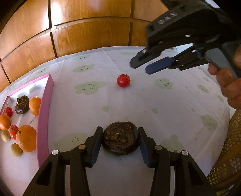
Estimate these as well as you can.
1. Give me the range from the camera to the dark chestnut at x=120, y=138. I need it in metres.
0.096 m
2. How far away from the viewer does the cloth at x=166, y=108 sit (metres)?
0.157 m
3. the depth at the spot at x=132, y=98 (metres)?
0.171 m
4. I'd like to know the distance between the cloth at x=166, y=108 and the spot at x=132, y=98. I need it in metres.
0.067 m
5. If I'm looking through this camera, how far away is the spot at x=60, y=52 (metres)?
0.322 m
